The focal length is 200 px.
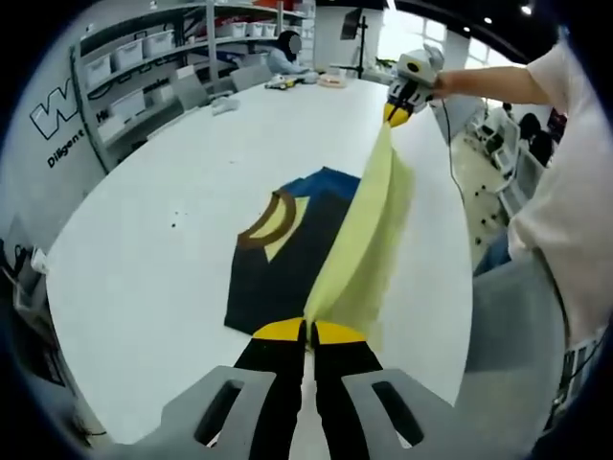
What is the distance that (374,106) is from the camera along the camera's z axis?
2.799ft

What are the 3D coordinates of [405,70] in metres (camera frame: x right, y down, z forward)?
(0.177, -0.297, 0.261)

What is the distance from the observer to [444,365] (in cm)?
20.4

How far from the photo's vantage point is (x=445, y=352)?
0.22m

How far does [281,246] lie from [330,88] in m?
1.19

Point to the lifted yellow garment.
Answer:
(368, 241)

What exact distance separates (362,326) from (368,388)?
222 millimetres

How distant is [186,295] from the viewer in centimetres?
26.2

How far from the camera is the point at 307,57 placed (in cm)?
341.9

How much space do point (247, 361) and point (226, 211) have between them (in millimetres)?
349

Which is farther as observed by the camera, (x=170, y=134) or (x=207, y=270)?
(x=170, y=134)

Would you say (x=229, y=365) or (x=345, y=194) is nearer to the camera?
(x=229, y=365)

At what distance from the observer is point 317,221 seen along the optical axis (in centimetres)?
36.0

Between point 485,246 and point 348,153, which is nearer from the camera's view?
point 348,153

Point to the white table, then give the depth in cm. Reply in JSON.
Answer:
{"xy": [143, 249], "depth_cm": 30.4}

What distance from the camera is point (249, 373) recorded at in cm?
5.6

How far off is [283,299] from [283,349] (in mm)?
200

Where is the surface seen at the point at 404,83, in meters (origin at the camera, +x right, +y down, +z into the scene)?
(0.182, -0.282, 0.288)

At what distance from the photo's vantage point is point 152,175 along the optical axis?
0.45 metres
